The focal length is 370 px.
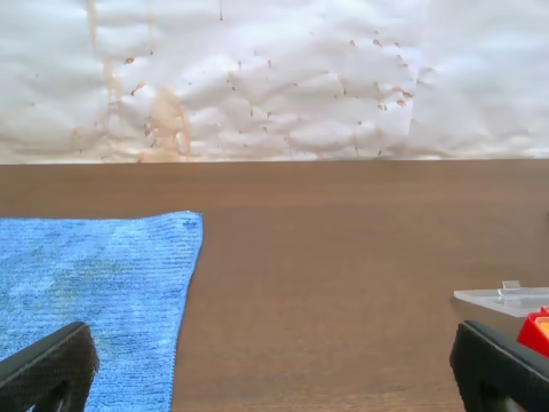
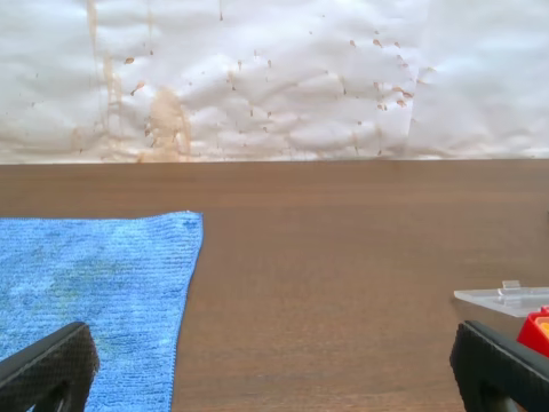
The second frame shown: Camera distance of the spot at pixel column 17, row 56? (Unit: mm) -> 520 mm
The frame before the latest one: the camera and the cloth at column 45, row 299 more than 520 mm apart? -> no
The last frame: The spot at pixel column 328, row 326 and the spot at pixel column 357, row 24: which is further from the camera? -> the spot at pixel column 357, row 24
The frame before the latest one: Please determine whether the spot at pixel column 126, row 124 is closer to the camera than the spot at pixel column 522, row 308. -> no
